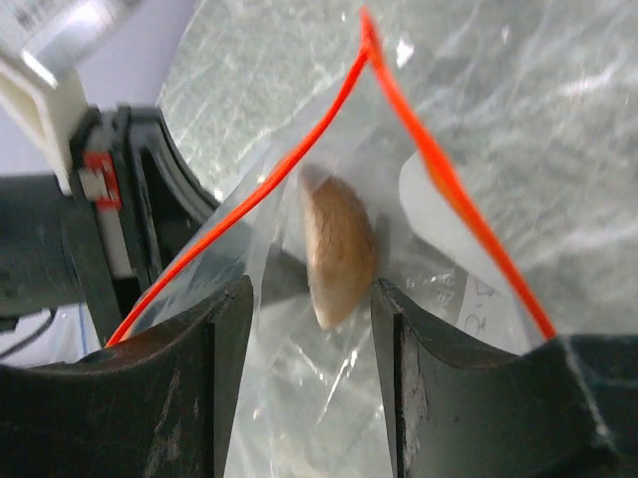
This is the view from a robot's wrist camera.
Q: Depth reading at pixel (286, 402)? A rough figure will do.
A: 9in
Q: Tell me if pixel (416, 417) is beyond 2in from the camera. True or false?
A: True
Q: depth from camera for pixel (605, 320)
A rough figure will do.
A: 5in
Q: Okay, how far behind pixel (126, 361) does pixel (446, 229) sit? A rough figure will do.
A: 4in
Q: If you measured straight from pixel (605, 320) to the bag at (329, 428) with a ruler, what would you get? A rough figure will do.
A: 6in
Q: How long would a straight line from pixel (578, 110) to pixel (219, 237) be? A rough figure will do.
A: 6in
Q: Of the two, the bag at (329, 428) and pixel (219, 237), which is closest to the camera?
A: Pixel (219, 237)
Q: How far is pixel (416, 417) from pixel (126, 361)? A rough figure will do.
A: 2in
